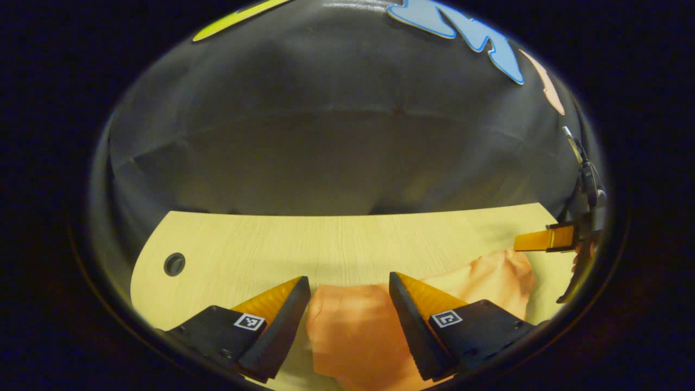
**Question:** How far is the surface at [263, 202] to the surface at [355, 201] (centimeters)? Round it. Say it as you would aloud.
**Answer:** fifteen centimetres

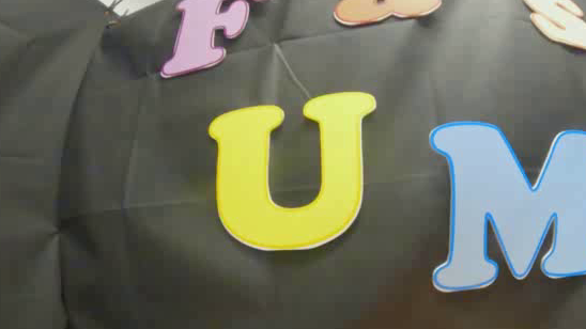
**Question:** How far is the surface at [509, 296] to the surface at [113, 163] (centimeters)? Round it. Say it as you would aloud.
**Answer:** ninety-four centimetres

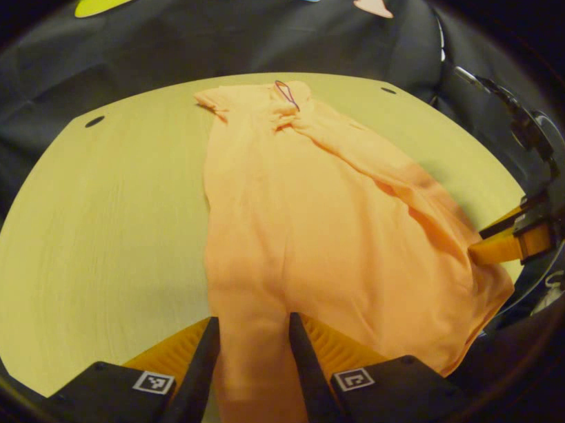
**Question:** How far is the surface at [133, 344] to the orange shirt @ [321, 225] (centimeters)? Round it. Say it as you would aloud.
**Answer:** nineteen centimetres

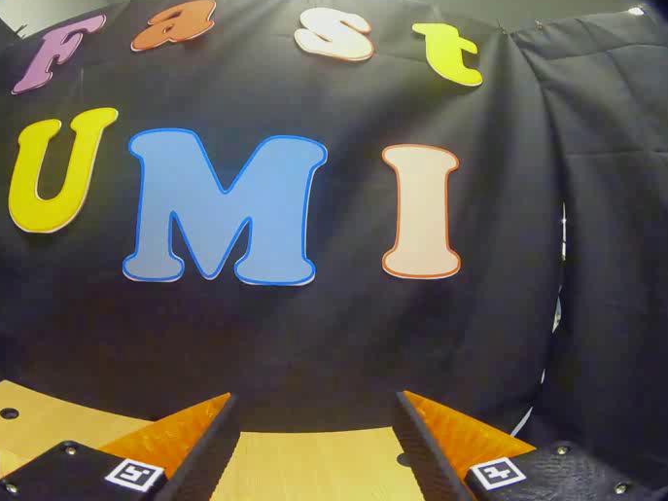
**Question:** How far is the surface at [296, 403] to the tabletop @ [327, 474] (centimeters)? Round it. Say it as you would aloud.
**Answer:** twenty centimetres

